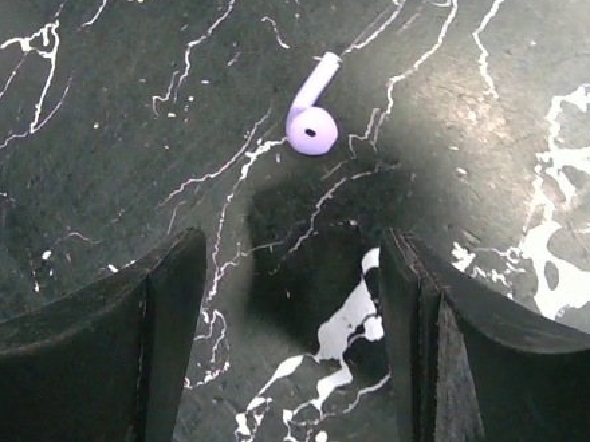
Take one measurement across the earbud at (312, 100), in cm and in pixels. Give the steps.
Real size ≈ 2.7 cm
Endpoints: (310, 154), (314, 70)
Apparent size = √((314 − 310)² + (154 − 70)²) = 84 px
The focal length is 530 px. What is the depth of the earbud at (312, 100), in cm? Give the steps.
Distance = focal length × real size ÷ apparent size = 530 × 2.7 ÷ 84 = 17.0 cm
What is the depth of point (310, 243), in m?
0.179
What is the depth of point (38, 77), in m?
0.193
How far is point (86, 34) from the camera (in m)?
0.189
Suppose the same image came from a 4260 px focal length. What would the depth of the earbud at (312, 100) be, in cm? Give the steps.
Distance = focal length × real size ÷ apparent size = 4260 × 2.7 ÷ 84 = 136.9 cm
